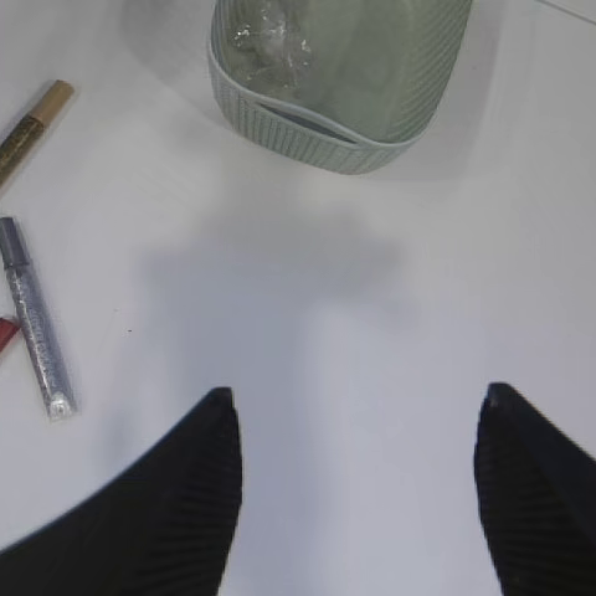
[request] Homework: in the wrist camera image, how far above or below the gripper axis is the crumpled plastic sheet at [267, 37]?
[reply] up: 47 mm
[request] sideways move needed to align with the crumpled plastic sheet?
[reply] left: 55 mm
